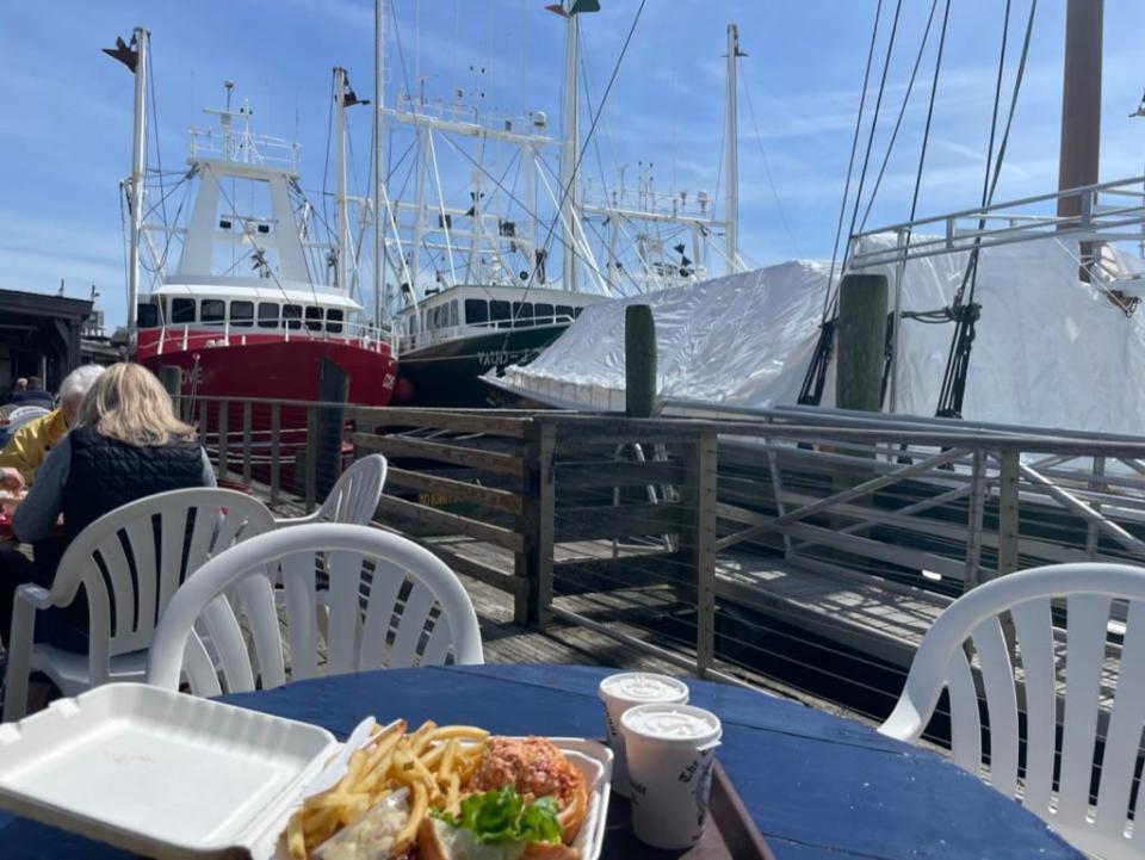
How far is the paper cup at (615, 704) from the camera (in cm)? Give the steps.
Edge pixels: (683, 681), (613, 791)
Real size: about 16.3 cm
Size in pixels = sqrt((683 - 613)^2 + (791 - 681)^2) = 130 px
Focal length: about 880 px
Depth = focal length * real size / size in pixels = 880 * 16.3 / 130 = 110.3 cm
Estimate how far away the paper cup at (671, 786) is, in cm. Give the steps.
Edge pixels: (671, 704), (671, 850)
Real size: about 16.2 cm
Size in pixels = 850 - 704 = 146 px
Depth = focal length * real size / size in pixels = 880 * 16.2 / 146 = 97.6 cm
